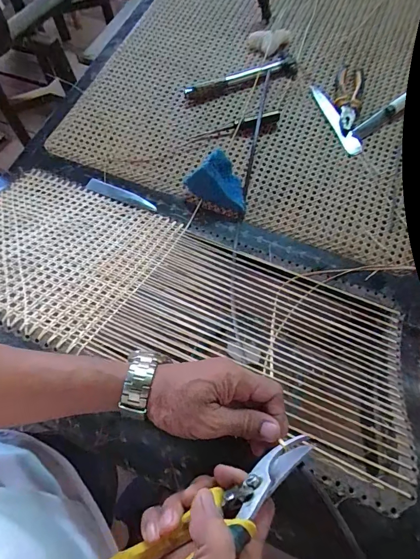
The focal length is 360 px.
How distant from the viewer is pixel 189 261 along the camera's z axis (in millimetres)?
550

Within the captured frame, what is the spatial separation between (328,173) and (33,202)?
1.685 ft

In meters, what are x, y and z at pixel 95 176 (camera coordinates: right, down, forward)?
(-0.209, -0.188, 0.658)

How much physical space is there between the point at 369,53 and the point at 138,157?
1.693ft

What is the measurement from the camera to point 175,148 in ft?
2.221

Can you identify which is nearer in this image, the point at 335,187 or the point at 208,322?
the point at 208,322

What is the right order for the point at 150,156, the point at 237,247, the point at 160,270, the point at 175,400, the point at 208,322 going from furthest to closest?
the point at 150,156 > the point at 237,247 > the point at 160,270 > the point at 208,322 > the point at 175,400

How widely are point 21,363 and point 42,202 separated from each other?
1.292 ft

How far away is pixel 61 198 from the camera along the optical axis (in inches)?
24.71

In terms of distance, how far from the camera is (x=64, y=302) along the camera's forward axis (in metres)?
0.445

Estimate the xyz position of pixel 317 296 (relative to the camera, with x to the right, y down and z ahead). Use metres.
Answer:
(0.162, 0.026, 0.544)

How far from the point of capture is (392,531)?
1.064 ft

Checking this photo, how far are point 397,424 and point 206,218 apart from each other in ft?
1.324

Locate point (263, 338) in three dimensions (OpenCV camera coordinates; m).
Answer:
(0.070, 0.077, 0.466)

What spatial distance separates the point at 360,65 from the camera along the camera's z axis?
28.41 inches

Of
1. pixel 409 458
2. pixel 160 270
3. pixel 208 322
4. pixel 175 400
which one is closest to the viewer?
pixel 175 400

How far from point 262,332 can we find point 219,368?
16.5 centimetres

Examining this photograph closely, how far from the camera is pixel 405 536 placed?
1.055 ft

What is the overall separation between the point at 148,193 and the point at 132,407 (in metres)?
0.423

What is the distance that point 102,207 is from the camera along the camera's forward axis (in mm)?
614

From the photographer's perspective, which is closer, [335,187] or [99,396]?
[99,396]

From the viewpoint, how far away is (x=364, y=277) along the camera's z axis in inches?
22.18
